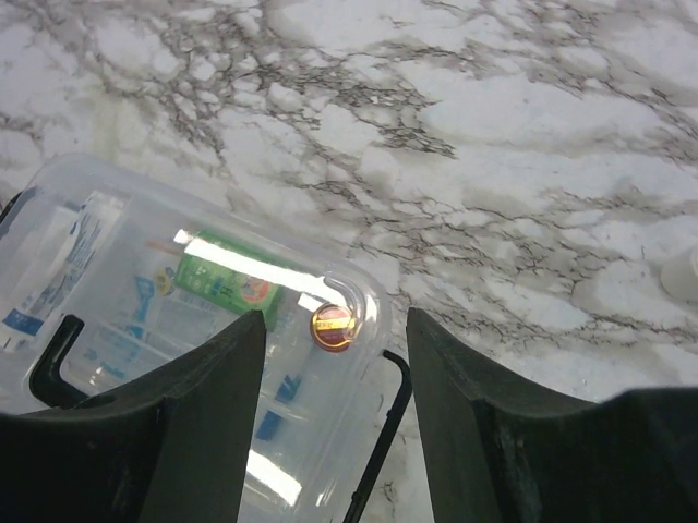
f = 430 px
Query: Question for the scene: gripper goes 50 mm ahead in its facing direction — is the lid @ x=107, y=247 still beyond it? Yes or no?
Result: Yes.
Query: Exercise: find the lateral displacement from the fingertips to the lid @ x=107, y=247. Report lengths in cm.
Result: Left: 12.6 cm.
